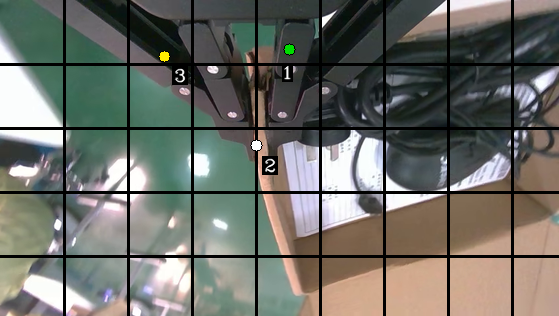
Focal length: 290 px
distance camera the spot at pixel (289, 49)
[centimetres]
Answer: 8.0 cm
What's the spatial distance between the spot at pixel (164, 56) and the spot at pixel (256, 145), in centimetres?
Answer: 6.4 cm
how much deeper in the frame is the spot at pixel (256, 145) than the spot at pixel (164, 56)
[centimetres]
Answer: 5.3 cm
